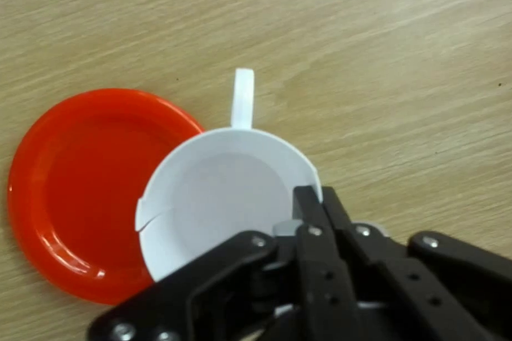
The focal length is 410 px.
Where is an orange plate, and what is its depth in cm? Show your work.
Position in the image: (71, 197)
Edge pixels: (59, 286), (127, 88)
Size in pixels = √((127 - 59)² + (286 - 88)²) = 209 px
Physical size ≈ 13.2 cm
Depth = focal length × physical size / size in pixels = 410 × 13.2 / 209 = 25.9 cm
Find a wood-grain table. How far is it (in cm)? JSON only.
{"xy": [444, 102], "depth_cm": 27.4}
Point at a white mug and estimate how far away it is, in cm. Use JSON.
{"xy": [227, 197], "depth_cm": 18.4}
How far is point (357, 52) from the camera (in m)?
0.268
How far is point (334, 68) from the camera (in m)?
0.268
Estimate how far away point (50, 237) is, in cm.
25.7
